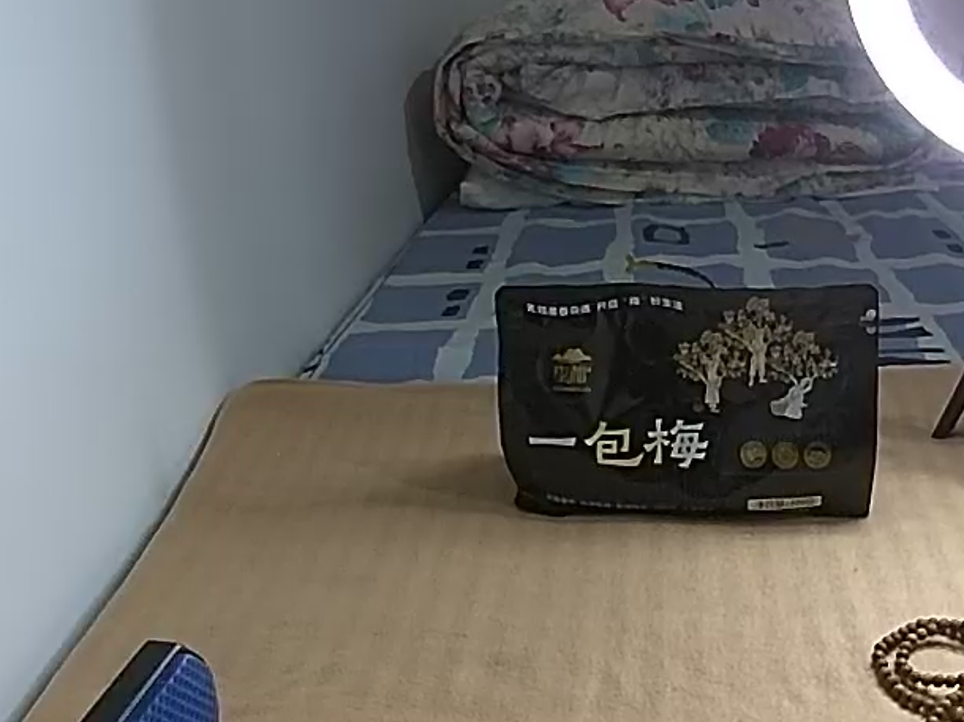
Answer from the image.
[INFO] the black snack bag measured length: 9.3 in
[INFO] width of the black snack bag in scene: 5.6 in
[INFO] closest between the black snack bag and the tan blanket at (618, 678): the tan blanket
